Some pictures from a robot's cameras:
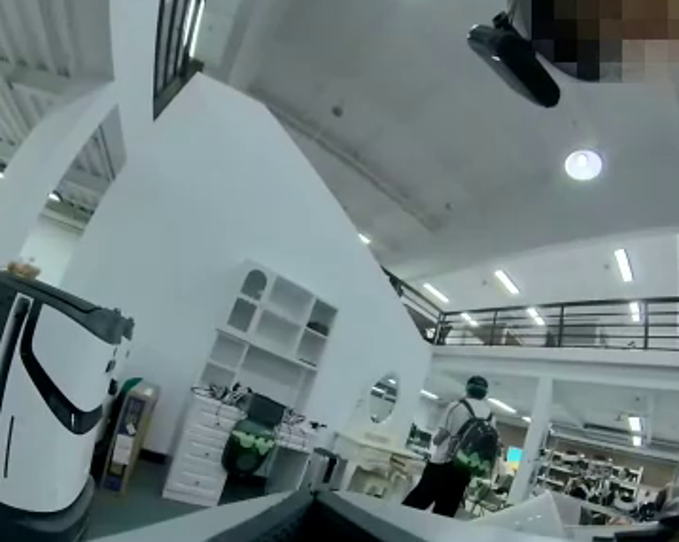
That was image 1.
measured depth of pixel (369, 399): 9.5 feet
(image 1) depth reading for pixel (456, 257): 23.0 feet
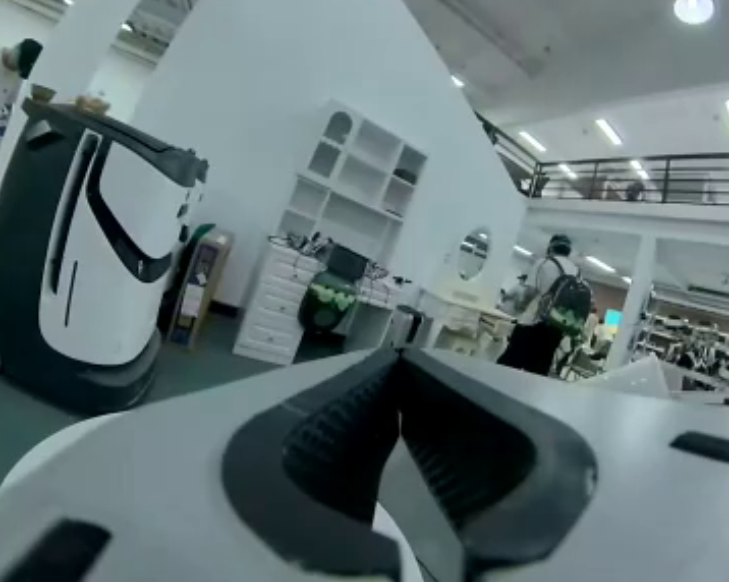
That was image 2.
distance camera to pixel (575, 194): 16.5 feet
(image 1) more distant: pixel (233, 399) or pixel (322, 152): Pixel (322, 152)
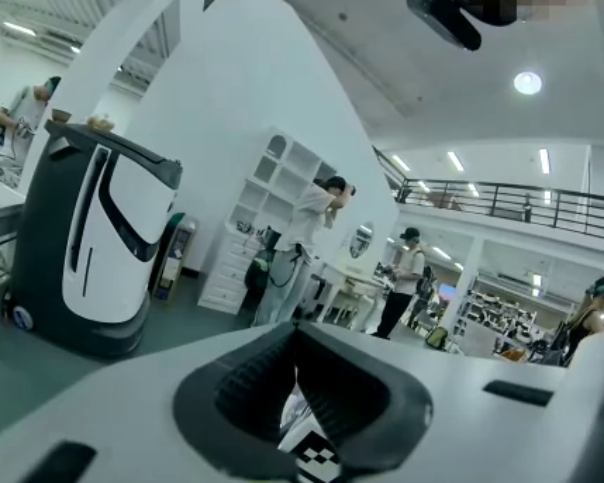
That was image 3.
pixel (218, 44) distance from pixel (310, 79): 3.8 feet
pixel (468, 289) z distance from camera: 11.8 feet
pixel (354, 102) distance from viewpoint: 20.2 feet
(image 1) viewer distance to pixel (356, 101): 17.1 feet
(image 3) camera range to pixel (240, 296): 6.2 feet
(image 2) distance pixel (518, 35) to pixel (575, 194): 11.6 feet
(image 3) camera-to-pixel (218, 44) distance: 5.3 feet
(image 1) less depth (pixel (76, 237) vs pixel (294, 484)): Pixel (294, 484)
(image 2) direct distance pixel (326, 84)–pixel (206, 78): 3.1 feet
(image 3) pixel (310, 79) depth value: 7.1 feet
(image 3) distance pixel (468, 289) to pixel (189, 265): 15.7 feet
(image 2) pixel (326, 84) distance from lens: 6.7 feet
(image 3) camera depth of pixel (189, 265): 7.0 feet
